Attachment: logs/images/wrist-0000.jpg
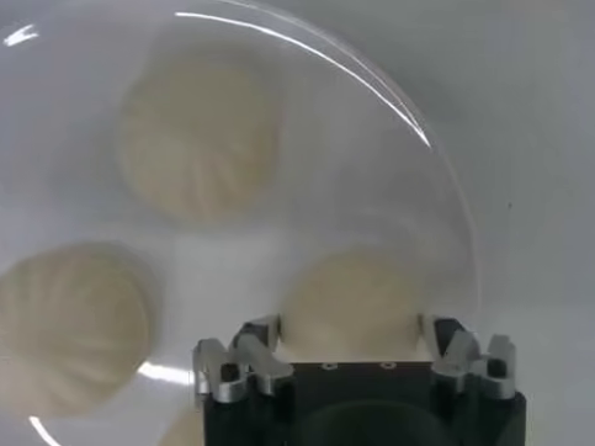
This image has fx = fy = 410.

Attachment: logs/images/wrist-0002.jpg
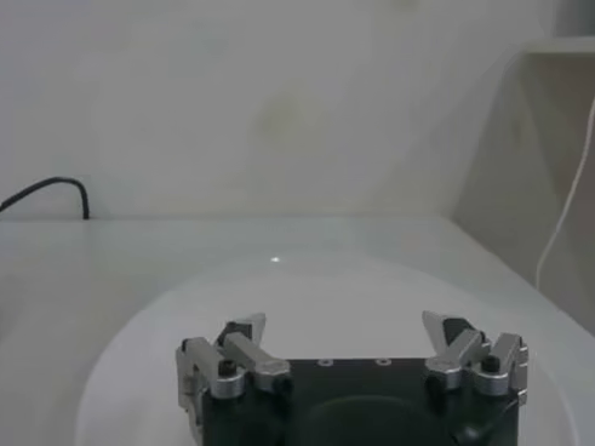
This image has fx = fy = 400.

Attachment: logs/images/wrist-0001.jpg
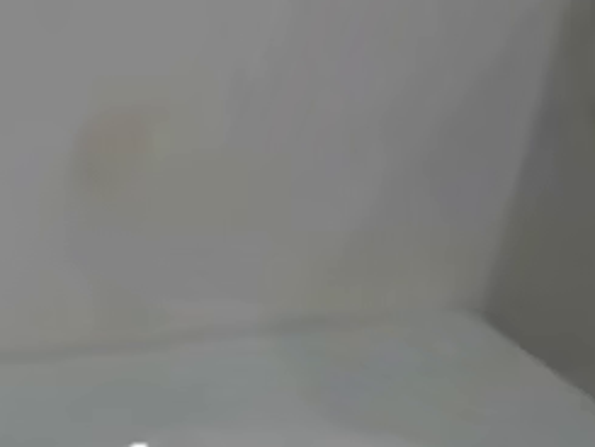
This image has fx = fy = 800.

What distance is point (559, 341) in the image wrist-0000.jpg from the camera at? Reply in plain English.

Maybe 251 mm.

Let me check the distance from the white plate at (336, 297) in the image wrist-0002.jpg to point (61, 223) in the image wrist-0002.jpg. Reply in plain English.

~397 mm

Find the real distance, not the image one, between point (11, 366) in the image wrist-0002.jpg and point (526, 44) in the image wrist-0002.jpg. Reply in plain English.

Around 711 mm.

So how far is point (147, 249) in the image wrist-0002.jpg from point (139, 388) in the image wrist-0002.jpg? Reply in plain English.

Somewhere around 248 mm.

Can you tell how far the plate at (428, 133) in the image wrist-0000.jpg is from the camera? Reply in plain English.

About 237 mm.

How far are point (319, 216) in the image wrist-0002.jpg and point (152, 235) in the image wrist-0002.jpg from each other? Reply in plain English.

Straight line: 236 mm.

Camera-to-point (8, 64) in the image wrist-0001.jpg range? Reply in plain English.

Depth: 524 mm.

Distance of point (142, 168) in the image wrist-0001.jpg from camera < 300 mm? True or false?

false

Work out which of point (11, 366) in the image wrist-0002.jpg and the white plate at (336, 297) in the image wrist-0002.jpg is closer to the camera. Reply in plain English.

Pretty sure it's point (11, 366) in the image wrist-0002.jpg.

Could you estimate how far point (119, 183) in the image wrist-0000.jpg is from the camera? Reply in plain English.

It's about 254 mm away.

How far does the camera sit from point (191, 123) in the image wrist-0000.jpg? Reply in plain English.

Somewhere near 244 mm.

